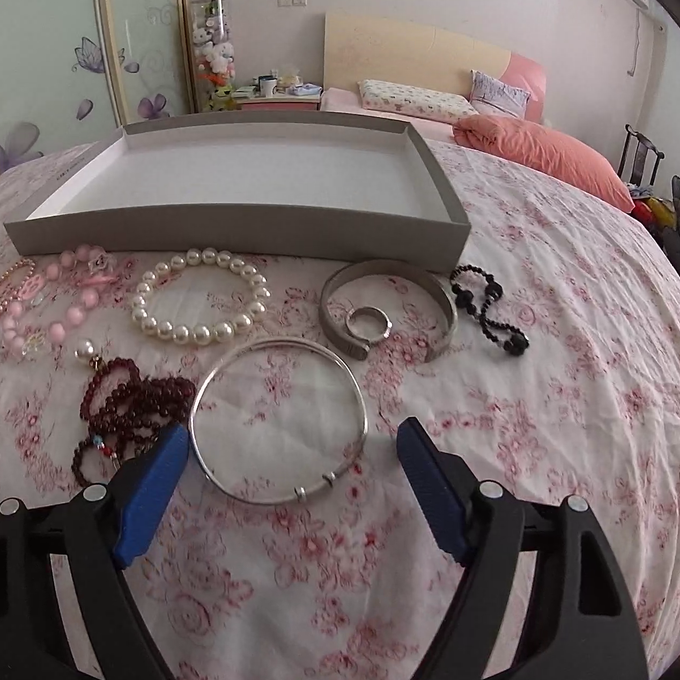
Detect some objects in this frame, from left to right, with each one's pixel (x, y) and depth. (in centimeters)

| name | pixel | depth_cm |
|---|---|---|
| pink bead bracelet | [101, 264] | 16.9 |
| dark red bead bracelet | [135, 411] | 12.2 |
| white pearl bracelet | [255, 311] | 14.9 |
| white patterned pillow | [379, 95] | 129.8 |
| white patterned pillow | [489, 95] | 130.6 |
| black bead bracelet | [517, 342] | 13.5 |

